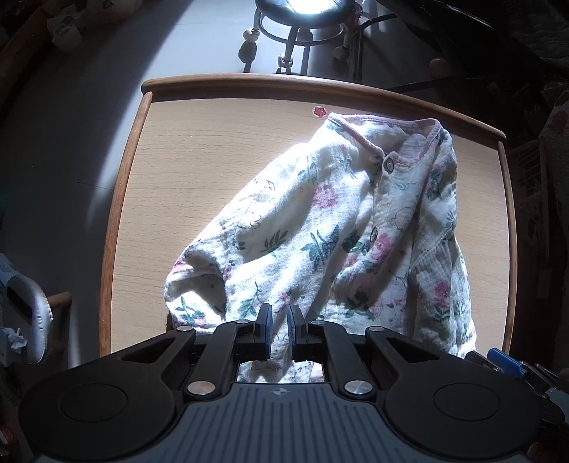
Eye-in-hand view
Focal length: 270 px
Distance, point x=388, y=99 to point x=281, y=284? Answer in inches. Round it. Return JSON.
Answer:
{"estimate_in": 10}
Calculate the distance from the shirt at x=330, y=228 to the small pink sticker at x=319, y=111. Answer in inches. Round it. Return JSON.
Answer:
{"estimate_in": 5}
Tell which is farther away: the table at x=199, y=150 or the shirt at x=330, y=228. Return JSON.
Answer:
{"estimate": "table"}
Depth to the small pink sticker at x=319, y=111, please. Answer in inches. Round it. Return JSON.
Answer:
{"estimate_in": 10}
